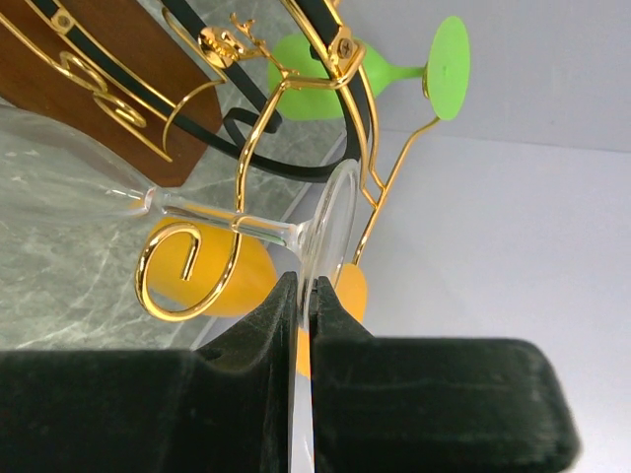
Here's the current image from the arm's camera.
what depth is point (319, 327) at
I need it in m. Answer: 0.090 m.
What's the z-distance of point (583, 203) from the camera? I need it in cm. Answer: 43.5 cm.
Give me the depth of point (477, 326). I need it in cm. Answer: 40.9 cm.
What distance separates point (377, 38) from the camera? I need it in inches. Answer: 21.1 in.
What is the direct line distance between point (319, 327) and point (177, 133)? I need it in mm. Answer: 371 mm.
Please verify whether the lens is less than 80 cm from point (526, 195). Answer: Yes.
